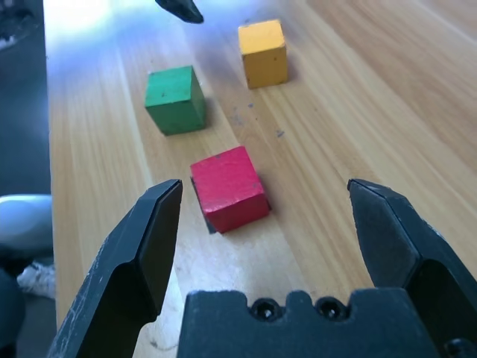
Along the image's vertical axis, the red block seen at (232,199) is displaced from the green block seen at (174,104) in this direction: down.
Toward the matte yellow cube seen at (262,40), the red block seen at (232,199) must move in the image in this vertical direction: up.
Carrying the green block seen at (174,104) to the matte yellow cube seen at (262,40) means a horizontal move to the right in the frame.
